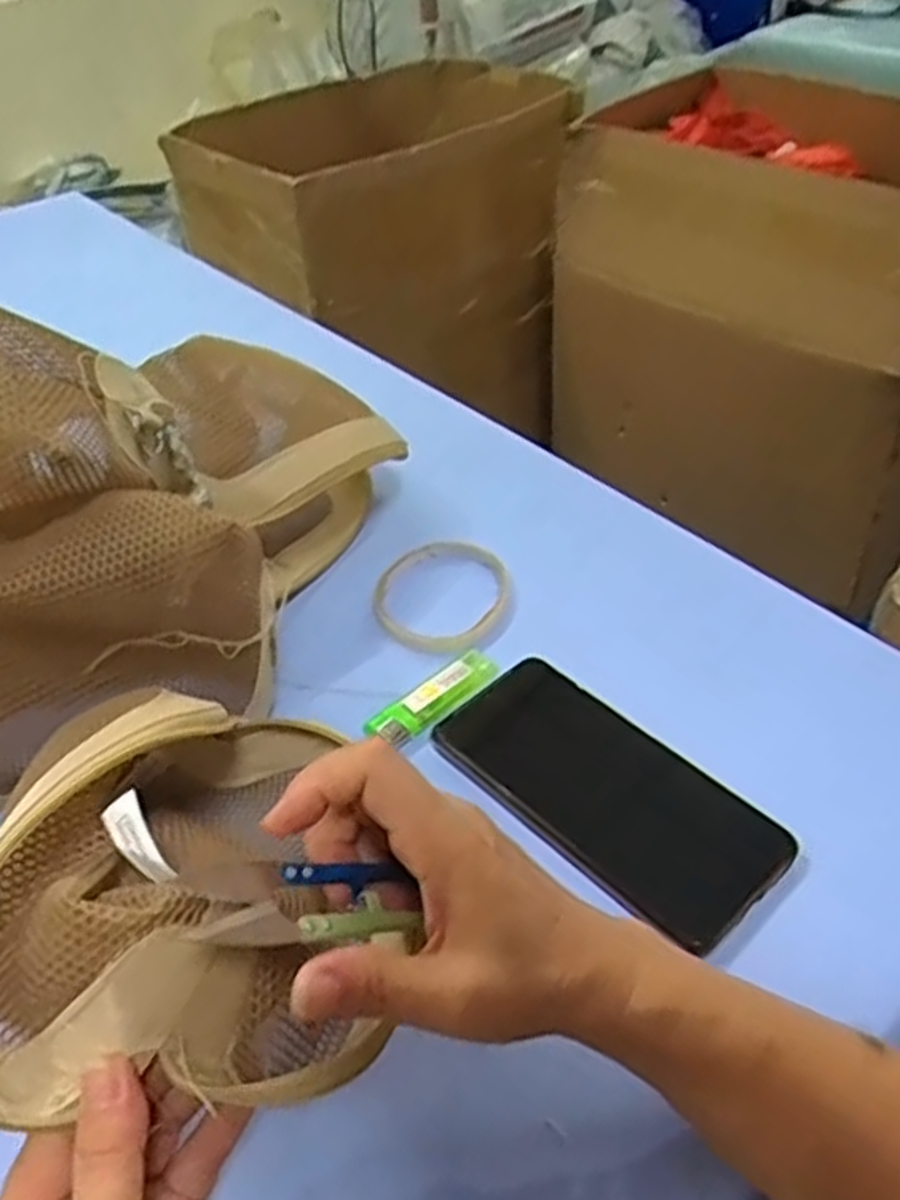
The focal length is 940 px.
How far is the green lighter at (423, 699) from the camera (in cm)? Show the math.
Endpoints: (369, 736), (487, 656)
Physical span ≈ 7.6 cm
Apparent span = sqrt((487 - 369)^2 + (736 - 656)^2) = 143 px
Depth = focal length * physical span / apparent span = 940 * 7.6 / 143 = 50.0 cm
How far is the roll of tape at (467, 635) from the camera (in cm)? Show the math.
Endpoints: (372, 597), (514, 597)
Physical span ≈ 8.5 cm
Apparent span = 514 - 372 = 142 px
Depth = focal length * physical span / apparent span = 940 * 8.5 / 142 = 56.3 cm
